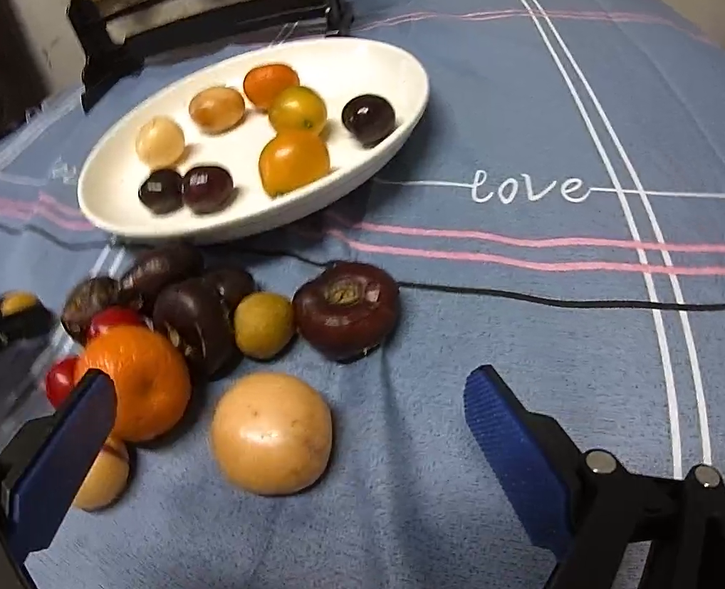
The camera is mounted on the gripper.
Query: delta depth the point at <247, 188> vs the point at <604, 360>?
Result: Roughly 4.1 in farther from the camera.
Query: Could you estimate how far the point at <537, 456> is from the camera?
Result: Somewhere near 3.1 in.
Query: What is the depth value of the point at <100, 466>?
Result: That's 5.3 in.
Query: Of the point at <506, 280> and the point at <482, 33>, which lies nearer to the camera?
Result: The point at <506, 280> is nearer.
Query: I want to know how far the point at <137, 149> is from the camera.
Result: Around 10.9 in.
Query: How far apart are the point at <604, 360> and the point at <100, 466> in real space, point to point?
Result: About 7.7 in.
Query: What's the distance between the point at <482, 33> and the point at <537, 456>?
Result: Just about 15.5 in.
